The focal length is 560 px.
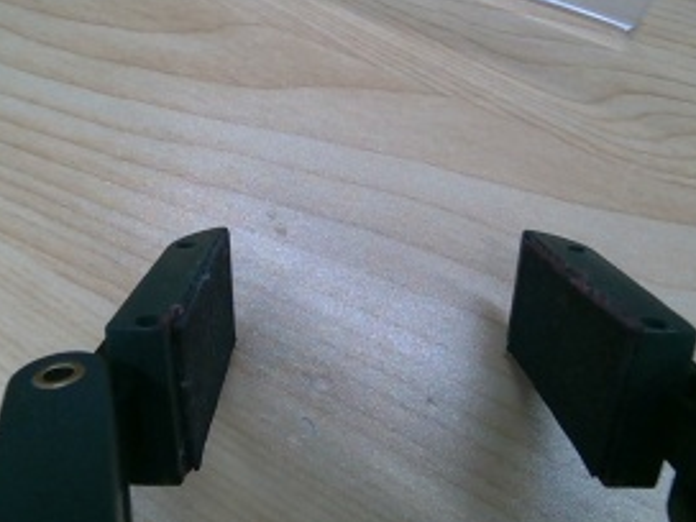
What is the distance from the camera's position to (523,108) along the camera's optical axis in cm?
14.0

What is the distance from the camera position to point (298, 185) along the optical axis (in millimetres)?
128

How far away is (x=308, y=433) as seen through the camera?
0.336 feet

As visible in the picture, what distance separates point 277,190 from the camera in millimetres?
127

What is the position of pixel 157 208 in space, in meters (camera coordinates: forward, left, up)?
(0.125, 0.043, 0.012)

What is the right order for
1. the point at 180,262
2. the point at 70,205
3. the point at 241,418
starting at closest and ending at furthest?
the point at 180,262 < the point at 241,418 < the point at 70,205

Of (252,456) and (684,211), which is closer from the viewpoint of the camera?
(252,456)

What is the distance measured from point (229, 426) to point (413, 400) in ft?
0.114

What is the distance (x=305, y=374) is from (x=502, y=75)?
0.093 m

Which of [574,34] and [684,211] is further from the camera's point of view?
[574,34]

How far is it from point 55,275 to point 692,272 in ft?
0.445

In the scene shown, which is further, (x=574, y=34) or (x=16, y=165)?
(x=574, y=34)

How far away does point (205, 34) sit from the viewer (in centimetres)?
15.1

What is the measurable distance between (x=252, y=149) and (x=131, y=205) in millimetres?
31

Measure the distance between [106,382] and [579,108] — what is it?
0.128 metres

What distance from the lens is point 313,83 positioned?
5.63 inches

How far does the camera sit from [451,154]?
0.133 metres

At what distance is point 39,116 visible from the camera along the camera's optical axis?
0.136 m

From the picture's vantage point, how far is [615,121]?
13.9 cm

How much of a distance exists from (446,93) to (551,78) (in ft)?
0.093

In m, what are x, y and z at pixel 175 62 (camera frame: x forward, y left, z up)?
(0.146, 0.046, 0.053)

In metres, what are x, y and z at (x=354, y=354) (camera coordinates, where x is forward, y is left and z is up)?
(0.110, -0.001, -0.018)

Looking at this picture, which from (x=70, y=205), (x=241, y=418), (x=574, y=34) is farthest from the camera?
(x=574, y=34)
